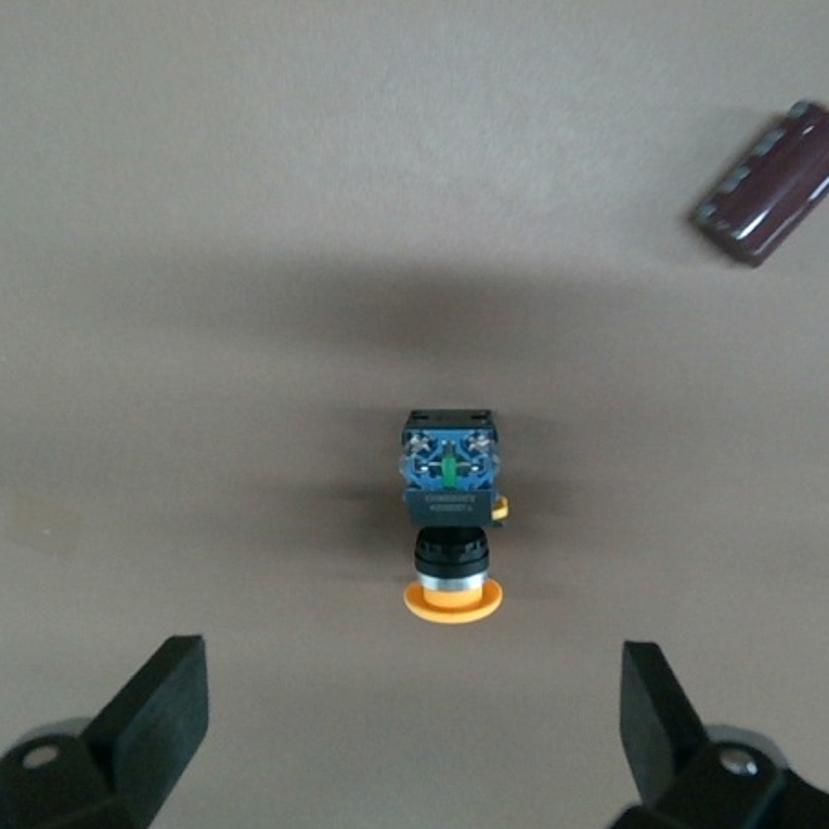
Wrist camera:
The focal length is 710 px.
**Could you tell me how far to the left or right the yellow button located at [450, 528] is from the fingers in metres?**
right by 0.005 meters

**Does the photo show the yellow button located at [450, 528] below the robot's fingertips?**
no

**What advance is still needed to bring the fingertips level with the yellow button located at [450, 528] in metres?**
about 0.110 meters

